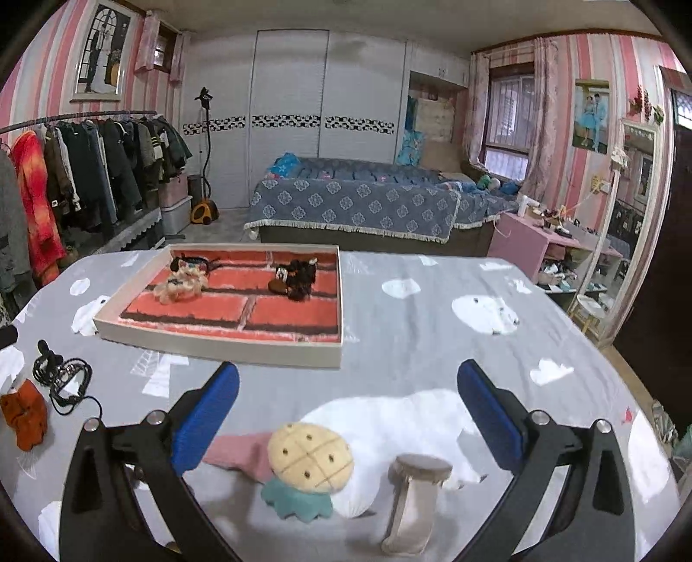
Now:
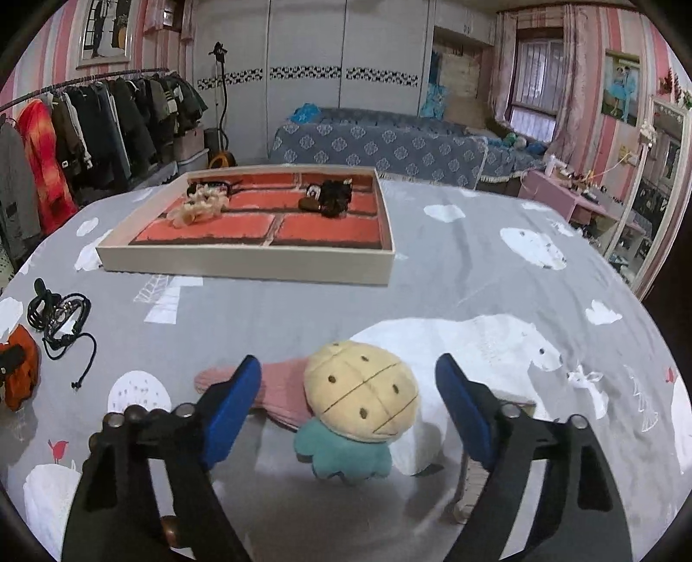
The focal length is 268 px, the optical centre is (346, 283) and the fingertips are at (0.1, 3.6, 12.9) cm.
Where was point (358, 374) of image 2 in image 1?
[303, 448]
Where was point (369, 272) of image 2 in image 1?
[323, 358]
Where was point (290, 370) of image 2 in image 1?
[258, 442]
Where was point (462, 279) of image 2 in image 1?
[408, 357]
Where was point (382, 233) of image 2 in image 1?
[339, 319]
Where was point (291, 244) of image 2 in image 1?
[260, 328]
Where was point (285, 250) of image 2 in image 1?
[255, 339]
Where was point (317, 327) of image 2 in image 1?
[281, 406]
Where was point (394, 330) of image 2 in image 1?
[341, 408]
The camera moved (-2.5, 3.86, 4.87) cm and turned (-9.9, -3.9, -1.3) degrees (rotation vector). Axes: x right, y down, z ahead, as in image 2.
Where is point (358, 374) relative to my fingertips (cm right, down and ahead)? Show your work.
Match in image 1: (303, 448)
Lens distortion: too large to triangulate
Depth ~ 11.8 cm
Right of the camera ~ 0.5 cm
Down from the camera ~ 4.2 cm
From the fingertips = (right, down, depth) - fingertips = (0.5, 4.2, 11.8) - (0.1, 3.6, 12.9) = (0.4, 0.6, -1.1) cm
Is that point where the fingertips would close? yes
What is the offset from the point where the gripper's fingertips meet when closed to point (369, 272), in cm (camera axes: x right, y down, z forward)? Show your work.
Match in image 1: (323, 358)
Lens distortion: too large to triangulate
Depth ~ 21.6 cm
Right of the camera = (x - centre x) * depth / focal length = (369 - 346) * 21.6 / 268 = 1.9 cm
Down from the camera = (y - centre y) * depth / focal length = (272 - 283) * 21.6 / 268 = -0.9 cm
From the fingertips = (right, down, depth) - fingertips = (1.9, -0.9, 21.6) - (0.1, 3.6, 12.9) = (1.8, -4.5, 8.7) cm
Is that point where the fingertips would close? no
